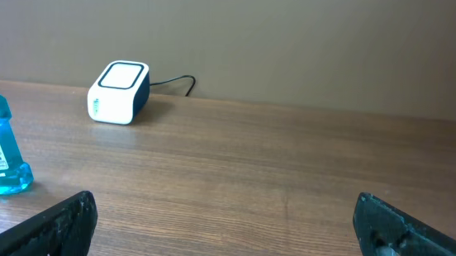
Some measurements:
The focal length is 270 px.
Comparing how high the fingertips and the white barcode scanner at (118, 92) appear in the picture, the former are lower.
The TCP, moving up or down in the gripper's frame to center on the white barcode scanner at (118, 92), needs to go 11 cm down.
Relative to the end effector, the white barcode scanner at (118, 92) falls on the left.
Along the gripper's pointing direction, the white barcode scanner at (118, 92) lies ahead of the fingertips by 39 cm.
